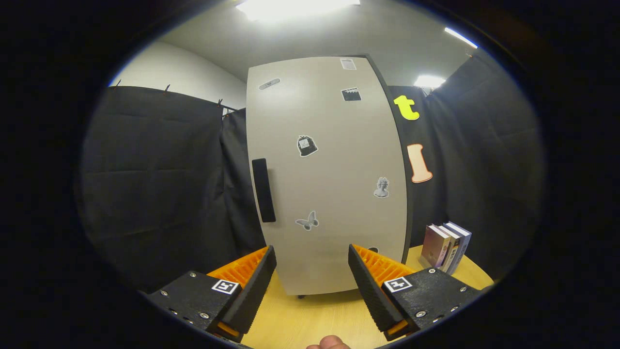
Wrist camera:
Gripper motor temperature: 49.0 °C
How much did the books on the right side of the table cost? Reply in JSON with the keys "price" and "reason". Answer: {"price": null, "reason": "The photo can't show what the books cost."}
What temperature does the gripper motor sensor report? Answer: 49.0 °C
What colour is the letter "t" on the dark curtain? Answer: The letter "t" is bright yellow.
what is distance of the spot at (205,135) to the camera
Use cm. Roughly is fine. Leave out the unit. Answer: 94
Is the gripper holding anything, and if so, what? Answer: No, the gripper's jaws are open and it isn't holding anything.
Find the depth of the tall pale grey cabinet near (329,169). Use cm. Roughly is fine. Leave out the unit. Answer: 32
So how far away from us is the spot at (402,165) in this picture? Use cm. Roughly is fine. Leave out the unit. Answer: 32
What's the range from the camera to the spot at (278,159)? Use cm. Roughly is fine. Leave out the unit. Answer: 32
